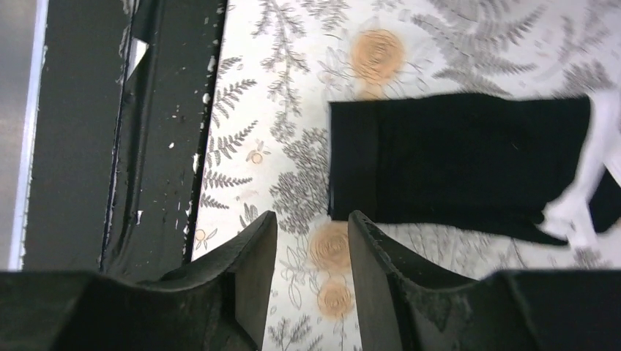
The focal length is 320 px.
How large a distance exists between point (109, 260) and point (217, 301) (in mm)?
227

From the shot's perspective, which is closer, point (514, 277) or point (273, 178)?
point (514, 277)

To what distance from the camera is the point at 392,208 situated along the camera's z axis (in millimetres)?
227

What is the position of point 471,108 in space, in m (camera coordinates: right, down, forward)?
(0.113, -0.050, 0.225)

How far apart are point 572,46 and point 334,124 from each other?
18.9 cm

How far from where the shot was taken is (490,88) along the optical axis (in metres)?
0.24

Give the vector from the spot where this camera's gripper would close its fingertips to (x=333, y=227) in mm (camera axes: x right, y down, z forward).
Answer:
(16, 18, 93)

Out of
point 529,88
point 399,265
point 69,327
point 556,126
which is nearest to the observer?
point 69,327

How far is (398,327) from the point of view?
61 mm

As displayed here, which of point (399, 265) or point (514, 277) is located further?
point (399, 265)

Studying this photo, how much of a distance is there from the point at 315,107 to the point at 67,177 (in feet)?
0.63

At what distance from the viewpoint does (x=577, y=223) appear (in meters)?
0.22

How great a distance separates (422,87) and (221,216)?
0.591 ft

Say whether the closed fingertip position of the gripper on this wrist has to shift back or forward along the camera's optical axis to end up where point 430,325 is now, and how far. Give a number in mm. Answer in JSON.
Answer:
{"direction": "back", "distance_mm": 98}

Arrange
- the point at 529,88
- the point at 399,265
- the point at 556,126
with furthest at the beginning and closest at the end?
the point at 529,88 > the point at 556,126 > the point at 399,265

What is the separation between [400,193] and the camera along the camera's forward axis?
0.23m

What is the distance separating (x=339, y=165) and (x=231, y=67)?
0.352 ft

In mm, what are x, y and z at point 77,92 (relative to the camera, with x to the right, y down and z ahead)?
(-172, -63, 228)

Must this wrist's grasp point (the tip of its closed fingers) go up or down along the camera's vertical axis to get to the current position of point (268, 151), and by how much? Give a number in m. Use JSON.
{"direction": "up", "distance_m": 0.039}

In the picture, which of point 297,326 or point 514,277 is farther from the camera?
point 297,326

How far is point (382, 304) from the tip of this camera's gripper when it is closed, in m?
0.08

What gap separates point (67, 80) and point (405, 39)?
0.25 m

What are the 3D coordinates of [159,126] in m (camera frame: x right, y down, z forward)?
(-0.114, -0.039, 0.233)

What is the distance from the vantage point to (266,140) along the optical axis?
0.24 meters

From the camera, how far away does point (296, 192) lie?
0.24m

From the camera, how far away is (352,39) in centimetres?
23.2

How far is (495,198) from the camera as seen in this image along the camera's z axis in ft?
0.72
